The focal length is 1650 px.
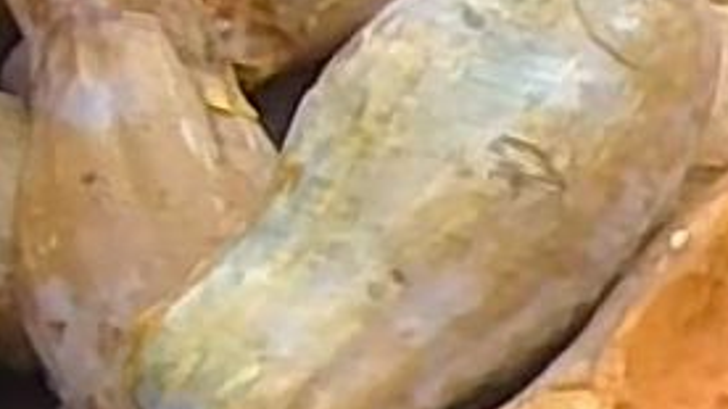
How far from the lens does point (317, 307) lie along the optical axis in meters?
0.540

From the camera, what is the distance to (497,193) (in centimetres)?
54.1

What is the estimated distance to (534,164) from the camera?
545mm

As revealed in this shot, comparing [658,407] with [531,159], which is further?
[658,407]

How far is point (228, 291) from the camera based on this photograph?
54.9cm

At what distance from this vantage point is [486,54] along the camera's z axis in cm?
55.9

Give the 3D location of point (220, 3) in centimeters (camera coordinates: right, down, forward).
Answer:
(-7.2, -10.1, 82.8)

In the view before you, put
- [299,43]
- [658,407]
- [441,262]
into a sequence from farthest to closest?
[299,43] → [658,407] → [441,262]

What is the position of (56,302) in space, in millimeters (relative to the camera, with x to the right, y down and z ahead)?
(-123, 39, 655)

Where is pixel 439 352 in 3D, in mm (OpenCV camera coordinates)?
(25, 49, 548)

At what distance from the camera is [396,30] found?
573mm

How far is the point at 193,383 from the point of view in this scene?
53.6 cm

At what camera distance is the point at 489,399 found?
22.49 inches

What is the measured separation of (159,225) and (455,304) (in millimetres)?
159

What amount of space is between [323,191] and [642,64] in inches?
4.60

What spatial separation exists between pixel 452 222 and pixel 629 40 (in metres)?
0.090

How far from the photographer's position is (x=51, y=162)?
2.211 feet

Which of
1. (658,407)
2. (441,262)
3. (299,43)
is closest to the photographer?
(441,262)

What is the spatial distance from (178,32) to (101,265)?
126 mm

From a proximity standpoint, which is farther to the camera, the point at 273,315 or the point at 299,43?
the point at 299,43

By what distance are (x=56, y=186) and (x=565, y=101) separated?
0.228 metres

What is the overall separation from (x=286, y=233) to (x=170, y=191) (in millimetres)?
114

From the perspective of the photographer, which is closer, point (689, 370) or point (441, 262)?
point (441, 262)
